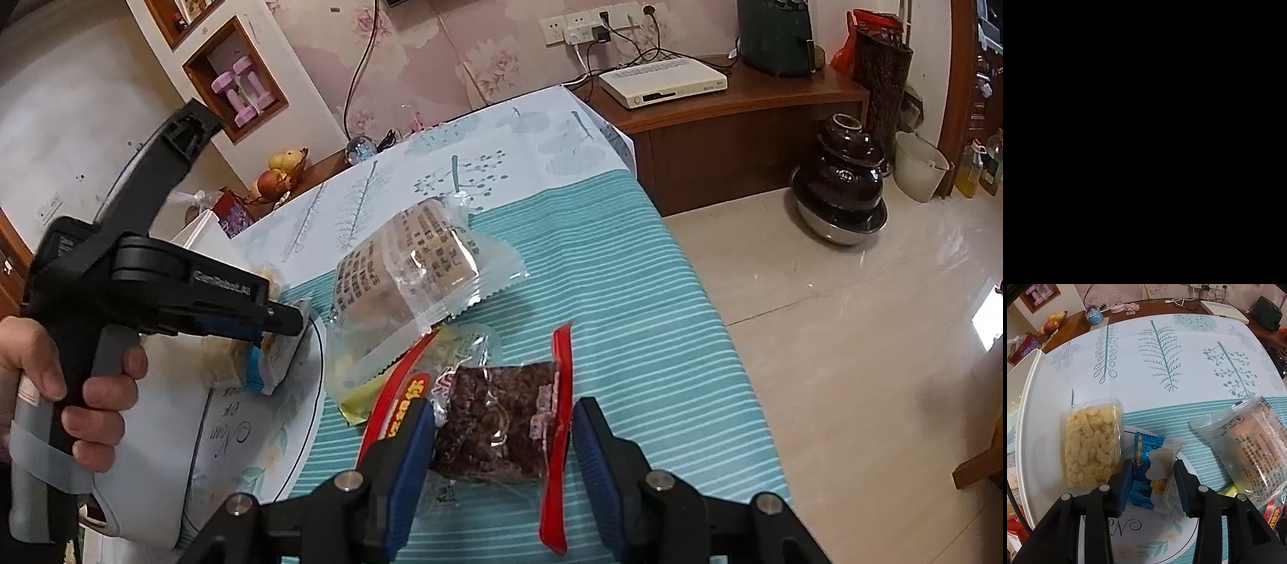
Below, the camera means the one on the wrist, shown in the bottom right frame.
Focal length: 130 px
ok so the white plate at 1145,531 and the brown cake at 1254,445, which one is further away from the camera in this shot The white plate
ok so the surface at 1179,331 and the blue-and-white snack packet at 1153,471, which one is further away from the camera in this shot The surface at 1179,331
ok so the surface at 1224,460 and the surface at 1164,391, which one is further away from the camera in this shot The surface at 1164,391
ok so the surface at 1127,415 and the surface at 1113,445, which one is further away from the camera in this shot The surface at 1127,415
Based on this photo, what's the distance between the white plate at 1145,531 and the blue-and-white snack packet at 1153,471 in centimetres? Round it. 8 cm
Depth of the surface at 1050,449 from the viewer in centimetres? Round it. 11 cm
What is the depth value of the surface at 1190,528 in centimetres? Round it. 11 cm
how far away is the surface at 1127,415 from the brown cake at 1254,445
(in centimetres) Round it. 13 cm
